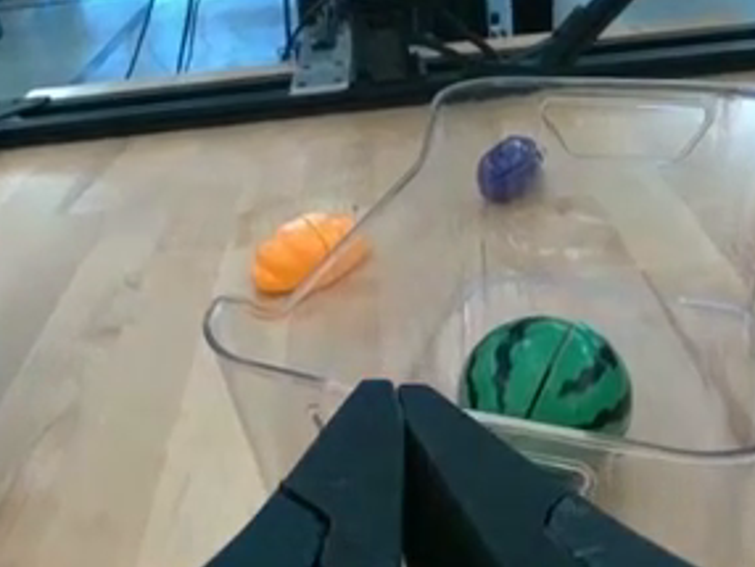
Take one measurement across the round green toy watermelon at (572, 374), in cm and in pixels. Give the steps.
Physical size ≈ 5.8 cm
Edge pixels: (472, 355), (630, 385)
Apparent size = √((630 − 472)² + (385 − 355)²) = 161 px
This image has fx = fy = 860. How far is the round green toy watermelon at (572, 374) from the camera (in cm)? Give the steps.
Depth = focal length × physical size ÷ apparent size = 860 × 5.8 ÷ 161 = 31.0 cm
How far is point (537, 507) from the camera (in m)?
0.072
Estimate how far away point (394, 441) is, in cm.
8.8
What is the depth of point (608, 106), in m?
0.424
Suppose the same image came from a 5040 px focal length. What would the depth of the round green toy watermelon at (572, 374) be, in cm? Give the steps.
Depth = focal length × physical size ÷ apparent size = 5040 × 5.8 ÷ 161 = 181.6 cm
